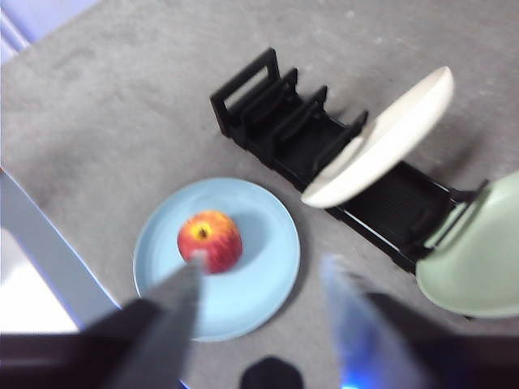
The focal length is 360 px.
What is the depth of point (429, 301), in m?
0.413
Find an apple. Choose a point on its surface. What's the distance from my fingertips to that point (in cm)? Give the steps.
Where the fingertips would meet: at (265, 263), depth ≈ 13.4 cm
Apple: at (212, 232), depth ≈ 39.9 cm
Forward = object depth - fingertip depth = 39.9 - 13.4 = 26.5 cm
Right of the fingertips ≈ -5.9 cm
Down from the fingertips ≈ 1.8 cm
Total distance = √(forward² + right² + down²) = √(26.5² + (-5.9)² + 1.8²) = 27.2 cm
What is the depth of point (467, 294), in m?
0.342
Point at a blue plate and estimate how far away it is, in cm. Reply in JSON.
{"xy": [240, 299], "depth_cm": 42.8}
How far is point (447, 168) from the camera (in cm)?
48.5
